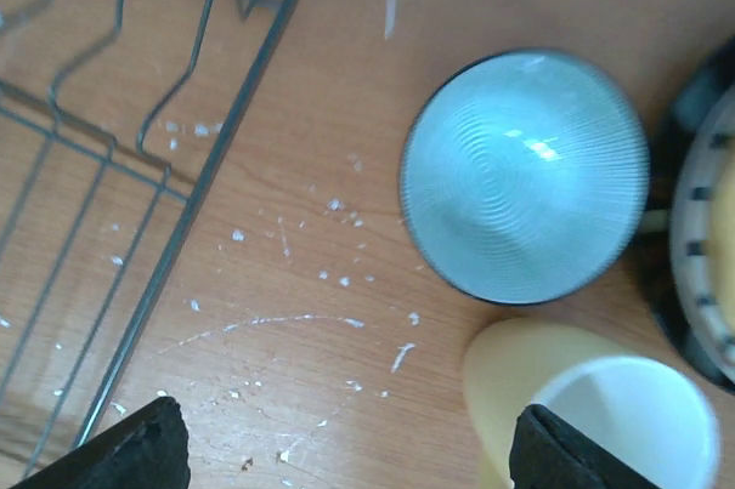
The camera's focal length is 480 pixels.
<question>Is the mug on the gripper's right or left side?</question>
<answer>Hmm, right.</answer>
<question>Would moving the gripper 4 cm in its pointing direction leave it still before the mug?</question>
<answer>Yep</answer>
